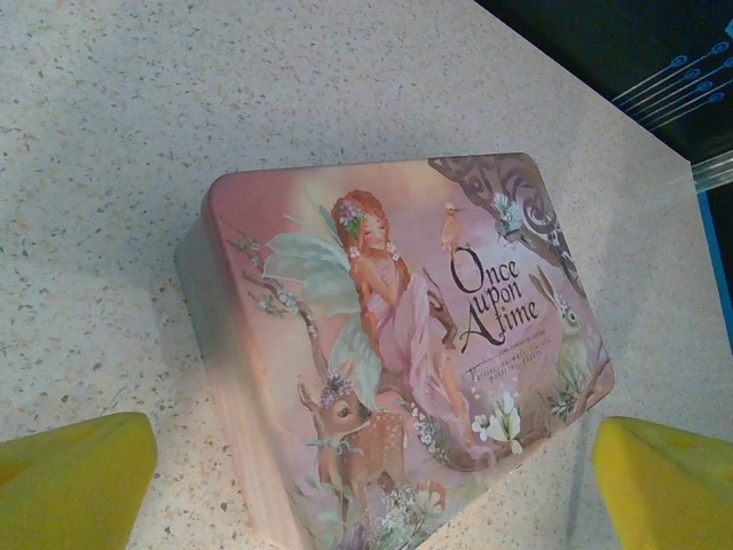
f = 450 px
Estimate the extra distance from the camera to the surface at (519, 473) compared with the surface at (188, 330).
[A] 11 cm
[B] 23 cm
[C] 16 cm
A
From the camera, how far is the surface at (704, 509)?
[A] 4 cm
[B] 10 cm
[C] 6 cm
C
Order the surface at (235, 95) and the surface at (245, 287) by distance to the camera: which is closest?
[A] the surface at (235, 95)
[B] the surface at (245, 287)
B
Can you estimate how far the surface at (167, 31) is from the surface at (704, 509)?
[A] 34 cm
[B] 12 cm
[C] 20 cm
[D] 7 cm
A
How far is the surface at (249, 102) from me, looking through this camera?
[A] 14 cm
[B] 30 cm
B
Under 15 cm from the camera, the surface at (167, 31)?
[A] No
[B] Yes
A
